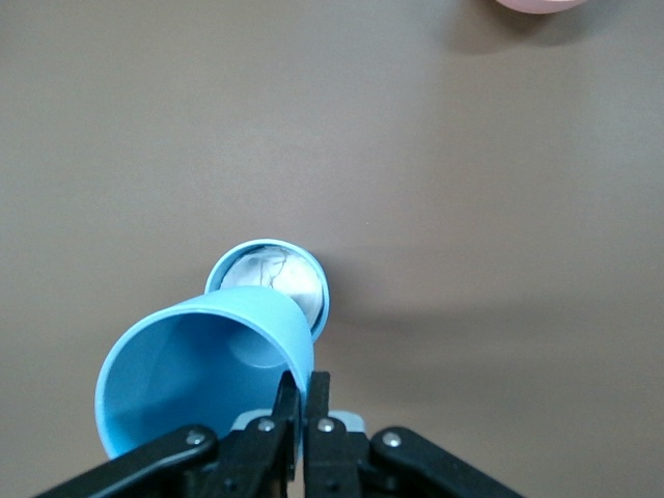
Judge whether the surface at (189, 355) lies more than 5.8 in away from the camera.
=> Yes.
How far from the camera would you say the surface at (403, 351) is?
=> 357 mm.
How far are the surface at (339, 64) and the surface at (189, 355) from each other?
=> 274 mm.
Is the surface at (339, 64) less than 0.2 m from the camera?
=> No.
